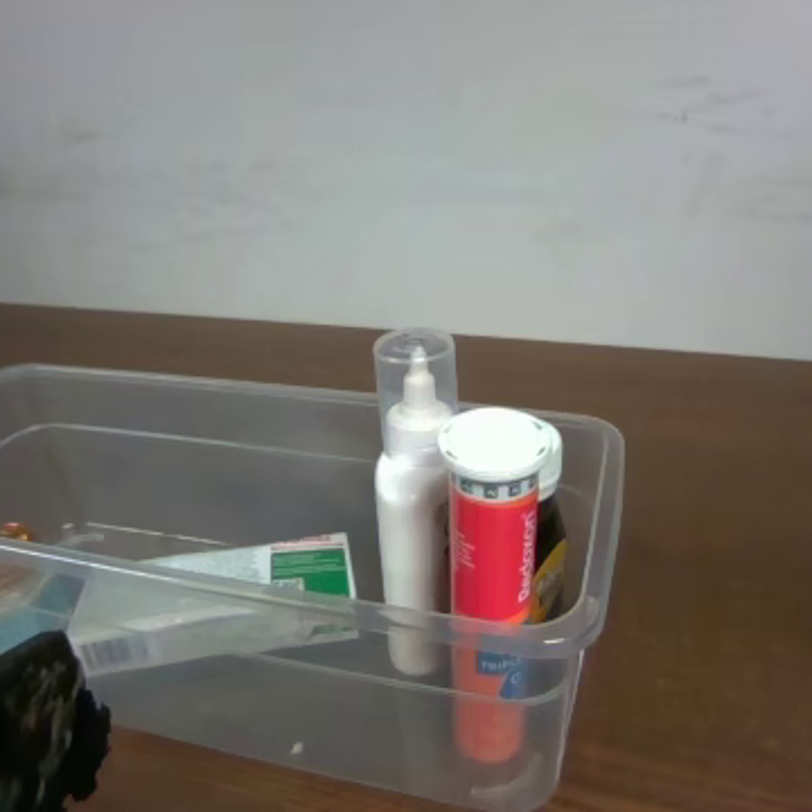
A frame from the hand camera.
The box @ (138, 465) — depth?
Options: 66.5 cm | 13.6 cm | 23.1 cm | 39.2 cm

39.2 cm

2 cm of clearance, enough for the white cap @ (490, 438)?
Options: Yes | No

No

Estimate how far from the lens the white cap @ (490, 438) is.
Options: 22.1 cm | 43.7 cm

22.1 cm

